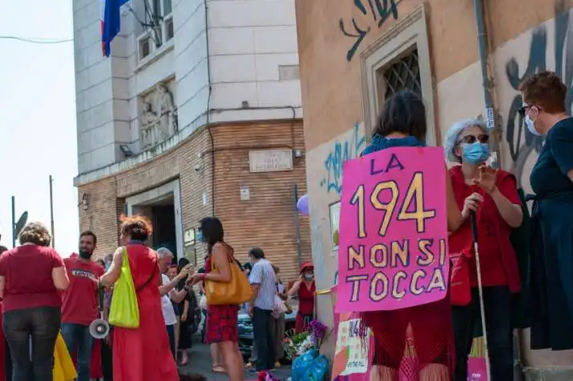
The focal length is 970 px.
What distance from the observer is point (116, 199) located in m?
27.2

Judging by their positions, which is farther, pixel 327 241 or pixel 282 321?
pixel 282 321

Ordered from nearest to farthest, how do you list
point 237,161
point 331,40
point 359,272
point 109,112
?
1. point 359,272
2. point 331,40
3. point 237,161
4. point 109,112

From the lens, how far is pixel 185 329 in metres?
15.9

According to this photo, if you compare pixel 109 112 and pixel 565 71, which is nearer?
pixel 565 71

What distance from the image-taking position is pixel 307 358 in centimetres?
974

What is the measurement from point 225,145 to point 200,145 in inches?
34.7

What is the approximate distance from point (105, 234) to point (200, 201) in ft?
17.0

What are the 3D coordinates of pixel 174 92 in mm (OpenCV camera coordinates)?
(-2924, -2546, 25489)

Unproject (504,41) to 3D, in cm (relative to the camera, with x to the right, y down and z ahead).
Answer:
(168, -115, 754)

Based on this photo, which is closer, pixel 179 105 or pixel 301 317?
pixel 301 317

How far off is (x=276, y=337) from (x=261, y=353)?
1240 millimetres

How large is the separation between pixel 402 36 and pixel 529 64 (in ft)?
6.91

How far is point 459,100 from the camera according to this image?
8.21 meters

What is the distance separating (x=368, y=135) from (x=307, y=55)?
2.13 m

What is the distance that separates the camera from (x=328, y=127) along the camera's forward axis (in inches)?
433

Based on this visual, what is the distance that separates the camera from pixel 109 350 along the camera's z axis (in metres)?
12.4

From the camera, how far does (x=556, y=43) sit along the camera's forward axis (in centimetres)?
688

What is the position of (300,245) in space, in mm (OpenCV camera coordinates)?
(324, 1268, 22380)

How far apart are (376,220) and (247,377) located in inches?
351

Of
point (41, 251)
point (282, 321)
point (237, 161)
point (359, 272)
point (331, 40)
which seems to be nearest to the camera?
point (359, 272)

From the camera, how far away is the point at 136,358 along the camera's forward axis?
8424mm

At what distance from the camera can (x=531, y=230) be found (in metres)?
5.19
